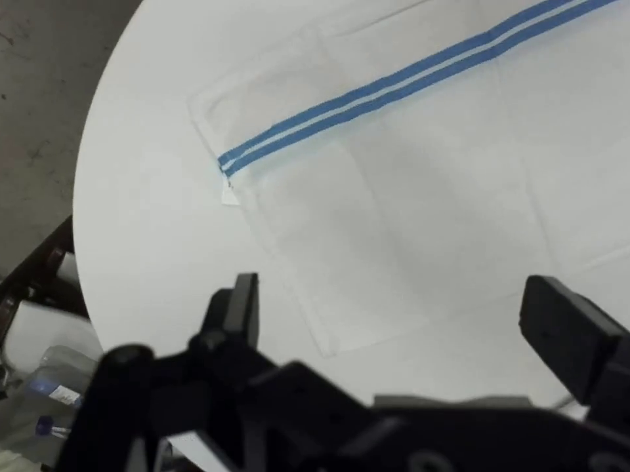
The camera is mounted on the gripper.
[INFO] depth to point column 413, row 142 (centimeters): 46.3
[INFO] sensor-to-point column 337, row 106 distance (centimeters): 45.1
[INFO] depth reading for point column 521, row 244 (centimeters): 50.6
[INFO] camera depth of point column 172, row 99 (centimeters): 45.6
